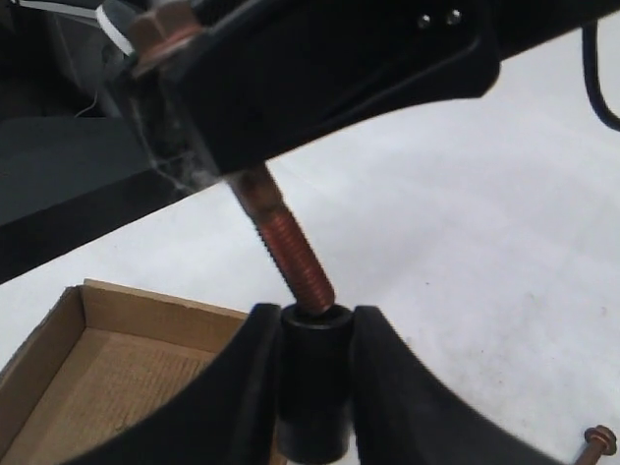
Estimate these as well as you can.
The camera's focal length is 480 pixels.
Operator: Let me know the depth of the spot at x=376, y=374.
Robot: Roughly 8.8 cm from the viewpoint.
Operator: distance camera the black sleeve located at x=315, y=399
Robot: 10.7 cm.
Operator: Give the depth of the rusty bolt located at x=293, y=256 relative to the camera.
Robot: Around 10.2 cm.
